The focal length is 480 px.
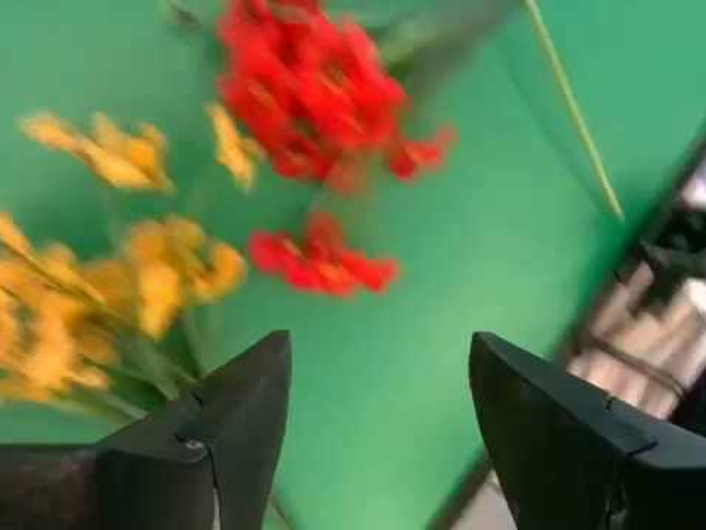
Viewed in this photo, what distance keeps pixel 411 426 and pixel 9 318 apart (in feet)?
0.809

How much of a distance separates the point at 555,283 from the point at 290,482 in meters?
0.230

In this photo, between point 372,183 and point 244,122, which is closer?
point 244,122

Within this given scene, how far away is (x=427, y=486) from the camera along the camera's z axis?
0.344 metres

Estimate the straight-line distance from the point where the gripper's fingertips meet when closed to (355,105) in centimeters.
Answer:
12.7

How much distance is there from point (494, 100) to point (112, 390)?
264 mm

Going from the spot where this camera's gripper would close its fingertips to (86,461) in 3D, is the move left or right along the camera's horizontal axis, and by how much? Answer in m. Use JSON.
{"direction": "left", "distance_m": 0.025}

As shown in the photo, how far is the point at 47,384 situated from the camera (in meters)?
0.174

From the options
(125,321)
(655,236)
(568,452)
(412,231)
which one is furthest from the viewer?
(655,236)

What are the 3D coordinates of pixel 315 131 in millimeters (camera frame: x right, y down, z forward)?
(-18, -62, 221)

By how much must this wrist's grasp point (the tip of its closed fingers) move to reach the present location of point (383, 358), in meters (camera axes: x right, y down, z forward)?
(0.015, 0.039, 0.191)

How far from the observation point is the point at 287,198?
0.815 ft

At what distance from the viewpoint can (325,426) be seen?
29.3 cm

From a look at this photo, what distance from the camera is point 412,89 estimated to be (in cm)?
25.0

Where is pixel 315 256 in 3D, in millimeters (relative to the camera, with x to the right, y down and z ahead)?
(-20, -4, 243)

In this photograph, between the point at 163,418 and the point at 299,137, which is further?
the point at 299,137

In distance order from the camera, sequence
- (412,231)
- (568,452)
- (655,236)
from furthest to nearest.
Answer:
(655,236)
(412,231)
(568,452)

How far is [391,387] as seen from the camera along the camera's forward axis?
30.9 cm

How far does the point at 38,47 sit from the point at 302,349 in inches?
7.51

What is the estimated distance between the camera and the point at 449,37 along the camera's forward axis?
25.5cm

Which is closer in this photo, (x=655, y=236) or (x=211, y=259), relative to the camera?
(x=211, y=259)

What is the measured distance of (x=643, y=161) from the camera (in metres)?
0.365

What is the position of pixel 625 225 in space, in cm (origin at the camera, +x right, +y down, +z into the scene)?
(20.5, -2.9, 37.1)

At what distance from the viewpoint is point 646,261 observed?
348 millimetres

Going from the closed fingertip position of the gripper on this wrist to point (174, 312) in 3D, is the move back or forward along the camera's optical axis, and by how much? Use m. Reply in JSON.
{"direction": "forward", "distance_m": 0.103}

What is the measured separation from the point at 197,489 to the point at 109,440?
14mm

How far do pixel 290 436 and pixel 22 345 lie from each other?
0.522 feet
